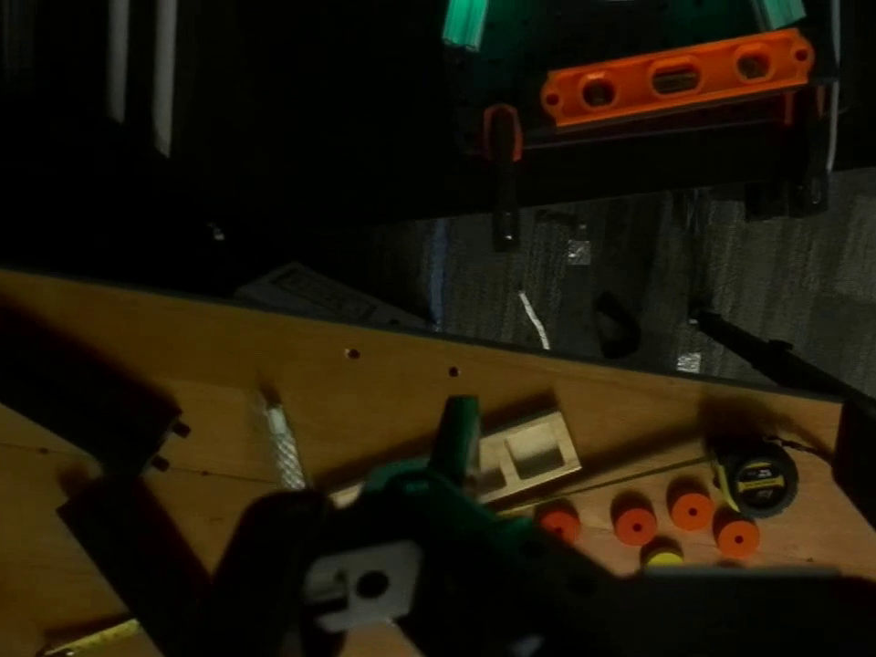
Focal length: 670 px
Would you mind estimating how wide the black tape measure at (756, 471) is? around 62 millimeters
